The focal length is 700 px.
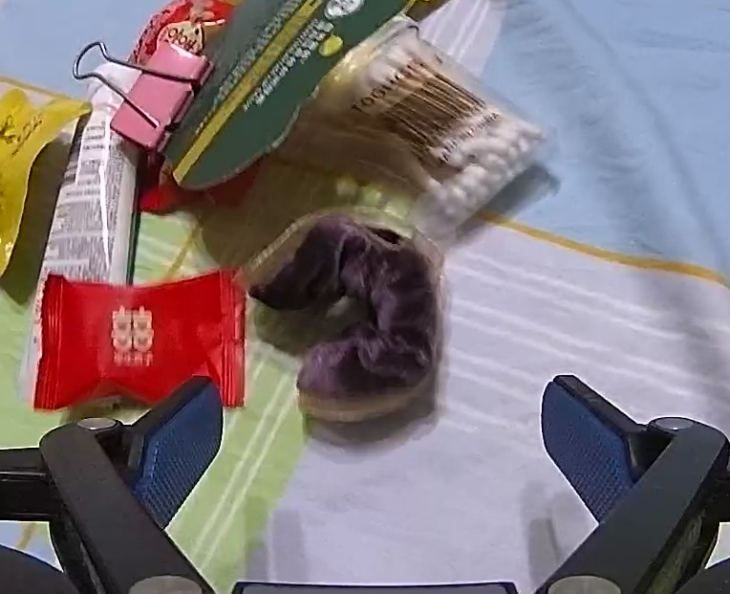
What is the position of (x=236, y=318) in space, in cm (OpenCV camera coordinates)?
(-4.4, 0.8, 24.1)

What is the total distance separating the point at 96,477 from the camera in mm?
81

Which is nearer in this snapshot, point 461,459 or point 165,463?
point 165,463

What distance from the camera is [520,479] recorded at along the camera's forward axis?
0.206 meters

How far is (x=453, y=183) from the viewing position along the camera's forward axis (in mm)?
233

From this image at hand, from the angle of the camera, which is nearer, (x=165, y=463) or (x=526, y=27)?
(x=165, y=463)

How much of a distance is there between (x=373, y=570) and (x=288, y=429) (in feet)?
0.173

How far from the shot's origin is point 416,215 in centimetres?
24.6

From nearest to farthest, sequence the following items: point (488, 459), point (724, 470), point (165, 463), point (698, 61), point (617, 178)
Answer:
1. point (724, 470)
2. point (165, 463)
3. point (488, 459)
4. point (617, 178)
5. point (698, 61)

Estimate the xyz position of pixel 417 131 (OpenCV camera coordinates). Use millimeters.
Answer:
(18, -56, 237)

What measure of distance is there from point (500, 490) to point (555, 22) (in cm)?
18.5

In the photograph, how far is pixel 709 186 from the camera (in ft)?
0.777

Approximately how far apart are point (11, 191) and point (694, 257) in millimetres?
250

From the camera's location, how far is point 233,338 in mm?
239

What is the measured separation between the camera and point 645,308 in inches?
8.66

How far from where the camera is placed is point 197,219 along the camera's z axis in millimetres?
267

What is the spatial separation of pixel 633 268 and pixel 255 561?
0.153m

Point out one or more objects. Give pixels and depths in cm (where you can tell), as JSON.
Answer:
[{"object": "red candy", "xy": [138, 341], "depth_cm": 22.8}, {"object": "purple scrunchie", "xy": [353, 312]}]
